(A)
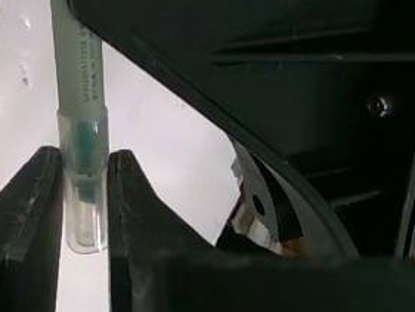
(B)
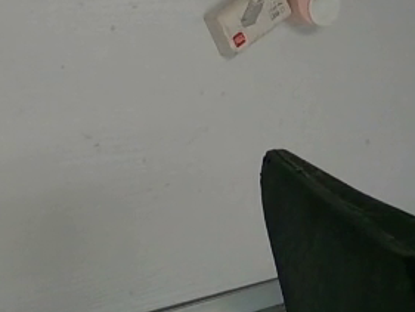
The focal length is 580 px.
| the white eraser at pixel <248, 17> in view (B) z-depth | 37.8 cm |
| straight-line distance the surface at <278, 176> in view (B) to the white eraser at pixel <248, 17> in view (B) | 25.5 cm |
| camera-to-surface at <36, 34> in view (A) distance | 31.1 cm |
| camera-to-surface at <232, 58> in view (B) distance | 38.9 cm |
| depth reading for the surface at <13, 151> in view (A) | 33.0 cm |
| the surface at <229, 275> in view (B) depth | 43.5 cm |
